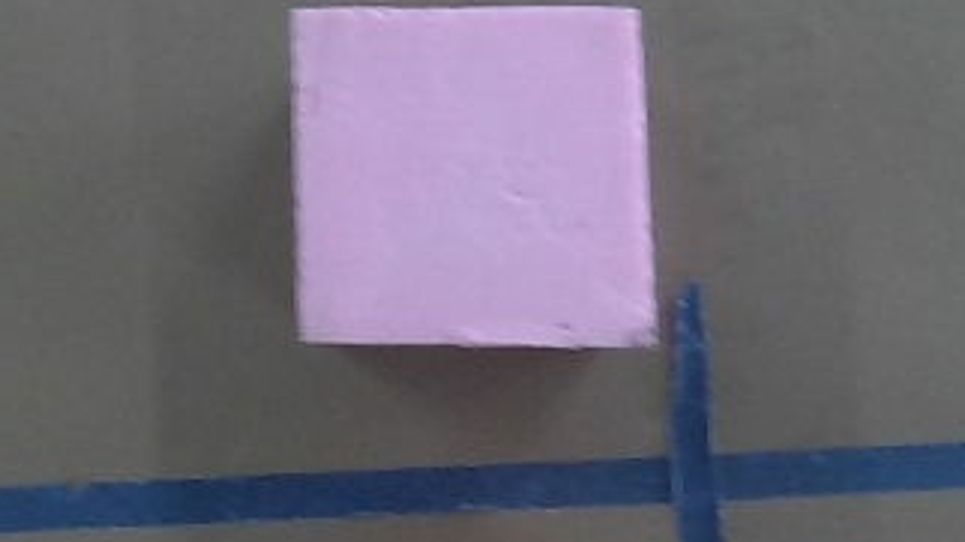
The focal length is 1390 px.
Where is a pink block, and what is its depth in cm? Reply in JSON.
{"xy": [469, 139], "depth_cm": 24.7}
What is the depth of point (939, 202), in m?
0.303
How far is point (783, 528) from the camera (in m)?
0.295
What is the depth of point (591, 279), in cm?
24.4
